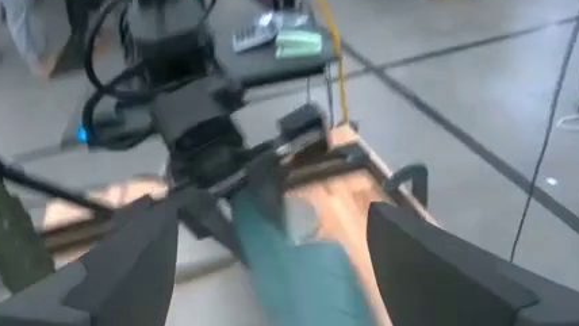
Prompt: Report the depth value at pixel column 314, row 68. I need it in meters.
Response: 1.14

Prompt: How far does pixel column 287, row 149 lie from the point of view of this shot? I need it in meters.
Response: 0.36

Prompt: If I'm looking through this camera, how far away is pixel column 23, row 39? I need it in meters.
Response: 4.05

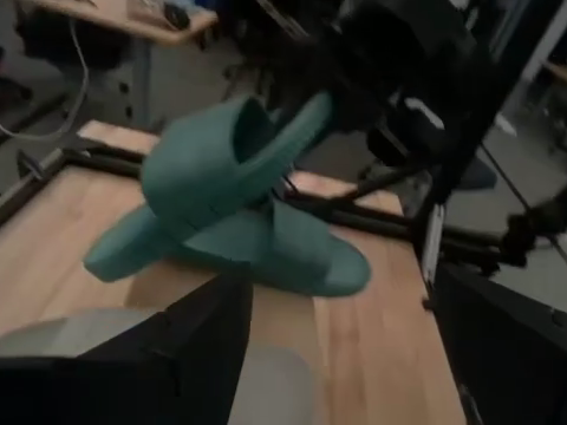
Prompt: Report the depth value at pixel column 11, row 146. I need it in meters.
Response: 2.32

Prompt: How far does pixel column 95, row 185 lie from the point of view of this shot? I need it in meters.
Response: 0.74

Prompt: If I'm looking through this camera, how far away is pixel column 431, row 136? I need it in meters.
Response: 0.30

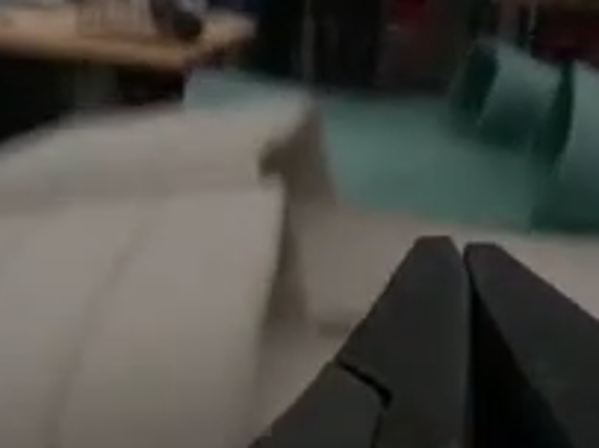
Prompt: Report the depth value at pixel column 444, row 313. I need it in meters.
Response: 0.08

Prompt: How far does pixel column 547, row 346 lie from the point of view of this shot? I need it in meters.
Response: 0.08

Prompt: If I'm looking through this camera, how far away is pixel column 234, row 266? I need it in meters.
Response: 0.15

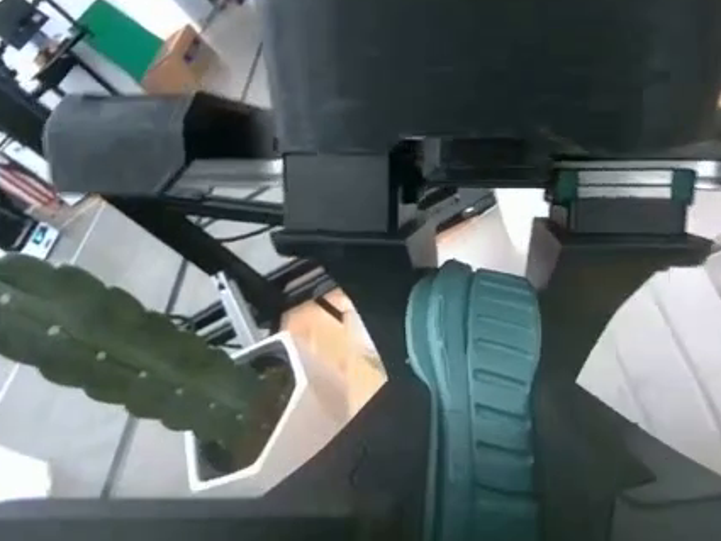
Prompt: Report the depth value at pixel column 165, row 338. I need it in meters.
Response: 0.40

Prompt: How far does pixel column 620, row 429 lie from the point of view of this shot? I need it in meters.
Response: 0.07

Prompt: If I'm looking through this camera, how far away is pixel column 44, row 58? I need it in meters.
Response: 5.22

